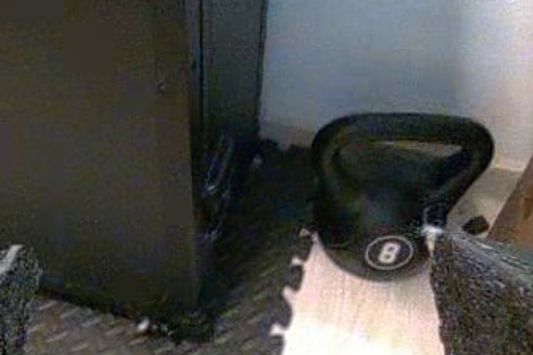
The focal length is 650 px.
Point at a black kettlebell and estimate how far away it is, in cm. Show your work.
Position in the image: (395, 200)
Edge pixels: (314, 196), (462, 196)
Size in pixels = 462 - 314 = 148 px
Physical size ≈ 19.5 cm
Depth = focal length · physical size / size in pixels = 650 · 19.5 / 148 = 85.6 cm
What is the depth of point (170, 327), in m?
0.868
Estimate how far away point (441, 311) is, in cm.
10.7
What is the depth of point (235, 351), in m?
0.869
